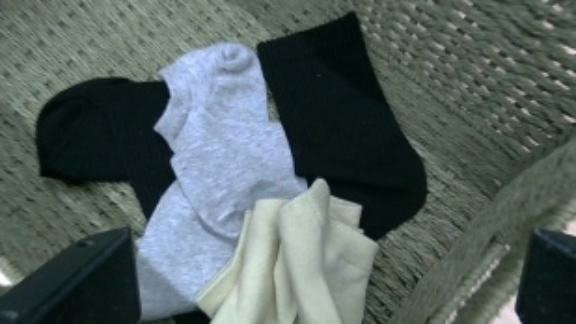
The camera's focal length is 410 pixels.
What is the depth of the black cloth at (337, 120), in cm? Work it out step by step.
Actual size ≈ 14.8 cm
Edge pixels: (298, 33), (387, 230)
Size in pixels = sqrt((387 - 298)^2 + (230 - 33)^2) = 216 px
Depth = focal length * actual size / size in pixels = 410 * 14.8 / 216 = 28.1 cm
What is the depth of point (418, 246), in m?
0.26
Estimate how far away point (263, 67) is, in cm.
27.9
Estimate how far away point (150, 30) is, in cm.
29.5
